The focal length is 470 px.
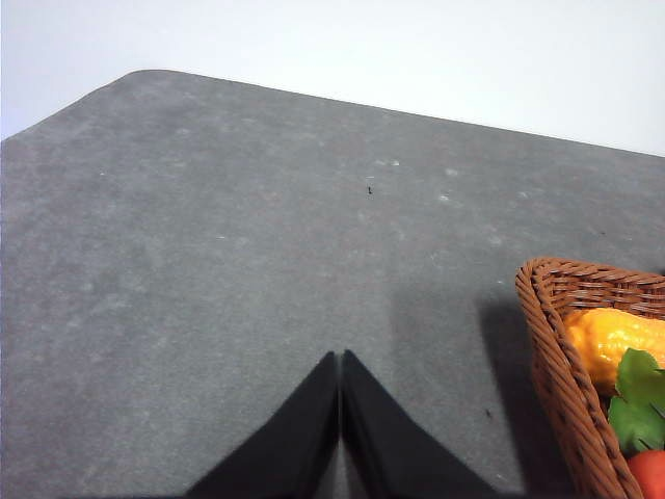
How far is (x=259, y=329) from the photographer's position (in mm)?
298

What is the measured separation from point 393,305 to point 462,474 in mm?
267

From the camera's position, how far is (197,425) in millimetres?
236

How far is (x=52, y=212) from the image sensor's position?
364 millimetres

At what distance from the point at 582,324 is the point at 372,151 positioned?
1.208ft

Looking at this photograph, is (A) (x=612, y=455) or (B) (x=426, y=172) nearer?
(A) (x=612, y=455)

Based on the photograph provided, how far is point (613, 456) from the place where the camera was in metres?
0.179

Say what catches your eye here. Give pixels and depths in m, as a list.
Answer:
- corn cob (613, 337): 0.250 m
- basket (561, 364): 0.217 m

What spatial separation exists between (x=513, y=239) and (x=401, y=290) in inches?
6.07

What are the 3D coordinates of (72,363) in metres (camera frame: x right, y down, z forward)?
(-0.147, 0.061, 0.254)

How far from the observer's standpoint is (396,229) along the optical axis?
0.431 meters

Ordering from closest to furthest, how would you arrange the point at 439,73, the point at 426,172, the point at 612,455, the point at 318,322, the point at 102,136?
the point at 612,455, the point at 318,322, the point at 102,136, the point at 426,172, the point at 439,73

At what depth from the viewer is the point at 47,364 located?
251 millimetres

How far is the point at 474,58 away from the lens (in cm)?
68.4

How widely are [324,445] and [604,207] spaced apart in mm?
550

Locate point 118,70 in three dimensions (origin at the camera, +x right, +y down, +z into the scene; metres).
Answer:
(-0.342, -0.269, 0.715)

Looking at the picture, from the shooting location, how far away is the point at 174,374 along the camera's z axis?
25.9 centimetres

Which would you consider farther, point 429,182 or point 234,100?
point 234,100
